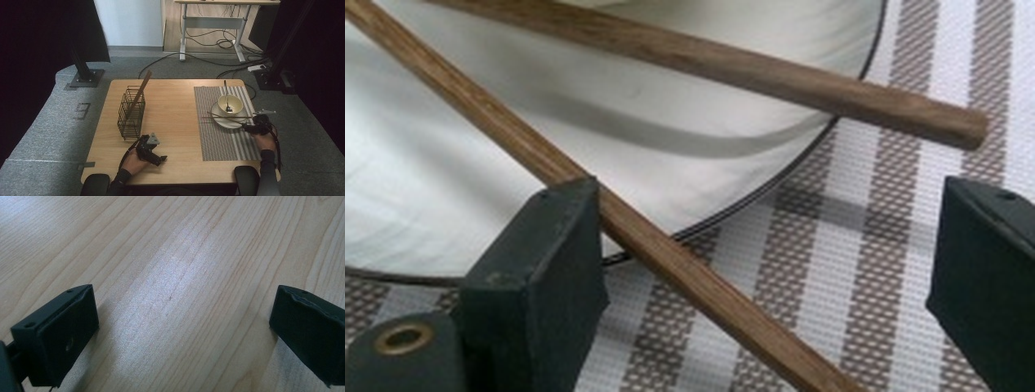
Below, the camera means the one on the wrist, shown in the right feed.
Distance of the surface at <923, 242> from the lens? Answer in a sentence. The distance from the camera to the surface at <923, 242> is 14.5 centimetres.
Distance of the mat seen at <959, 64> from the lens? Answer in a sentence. The distance from the camera to the mat seen at <959, 64> is 16.9 centimetres.
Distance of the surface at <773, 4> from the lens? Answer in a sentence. The distance from the camera to the surface at <773, 4> is 16.2 centimetres.
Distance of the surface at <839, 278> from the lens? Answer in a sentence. The distance from the camera to the surface at <839, 278> is 14.1 centimetres.
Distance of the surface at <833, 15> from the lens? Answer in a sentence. The distance from the camera to the surface at <833, 15> is 15.0 centimetres.
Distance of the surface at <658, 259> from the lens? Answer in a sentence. The distance from the camera to the surface at <658, 259> is 9.4 centimetres.
